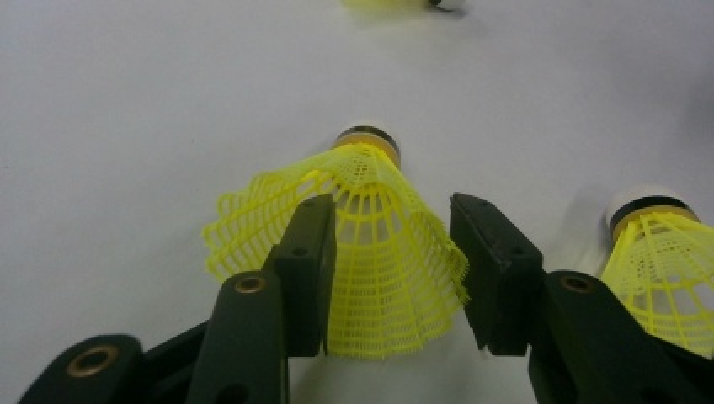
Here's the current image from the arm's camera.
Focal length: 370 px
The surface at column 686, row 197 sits 0.174 m from the camera.
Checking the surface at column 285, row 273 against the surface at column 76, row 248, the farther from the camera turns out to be the surface at column 76, row 248.
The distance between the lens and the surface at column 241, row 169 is 0.148 m.
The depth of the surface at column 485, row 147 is 0.175 m.
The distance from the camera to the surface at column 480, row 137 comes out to 0.179 m.
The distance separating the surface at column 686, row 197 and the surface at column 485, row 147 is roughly 0.099 m.
